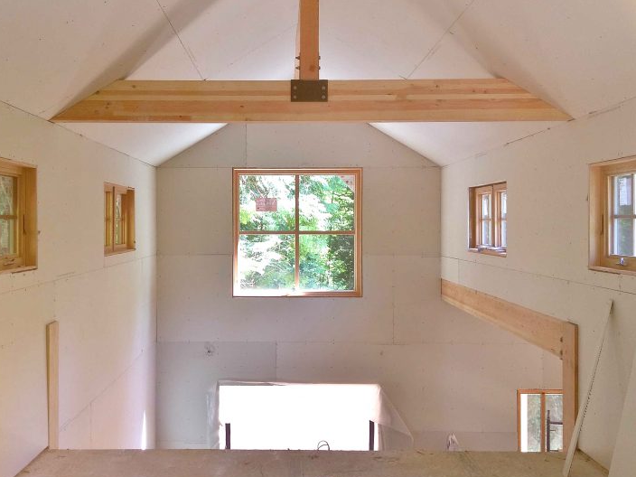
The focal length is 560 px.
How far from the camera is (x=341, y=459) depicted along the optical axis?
4019 mm

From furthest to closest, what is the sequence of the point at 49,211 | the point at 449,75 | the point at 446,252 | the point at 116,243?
the point at 446,252 > the point at 116,243 > the point at 449,75 > the point at 49,211

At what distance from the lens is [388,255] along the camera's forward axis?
7786mm

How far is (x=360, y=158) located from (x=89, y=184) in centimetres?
395

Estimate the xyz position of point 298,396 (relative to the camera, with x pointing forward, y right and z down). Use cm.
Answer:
(765, -28, 217)

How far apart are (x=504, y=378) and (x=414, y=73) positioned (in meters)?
4.64

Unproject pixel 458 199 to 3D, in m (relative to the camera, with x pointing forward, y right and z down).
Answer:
(7.08, 1.74, -0.49)

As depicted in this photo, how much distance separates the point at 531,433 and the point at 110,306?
6034 mm

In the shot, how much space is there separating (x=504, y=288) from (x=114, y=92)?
400cm

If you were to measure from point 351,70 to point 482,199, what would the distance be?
213cm

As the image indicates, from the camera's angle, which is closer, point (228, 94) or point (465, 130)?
point (228, 94)

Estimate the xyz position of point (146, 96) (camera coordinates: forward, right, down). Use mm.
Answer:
(4009, -1262, -1049)

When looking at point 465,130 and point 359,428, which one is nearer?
point 465,130

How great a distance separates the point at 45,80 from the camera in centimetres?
337

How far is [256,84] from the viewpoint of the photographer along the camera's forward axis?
13.1 ft

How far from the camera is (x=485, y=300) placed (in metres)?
6.14

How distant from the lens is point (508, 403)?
782 centimetres

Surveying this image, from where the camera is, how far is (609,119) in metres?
3.83

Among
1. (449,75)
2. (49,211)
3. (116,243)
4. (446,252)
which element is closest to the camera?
(49,211)

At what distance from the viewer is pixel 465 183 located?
6.80 meters

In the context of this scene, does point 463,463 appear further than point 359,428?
No

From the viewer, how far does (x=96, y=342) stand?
5.02 metres

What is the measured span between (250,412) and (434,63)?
515 cm
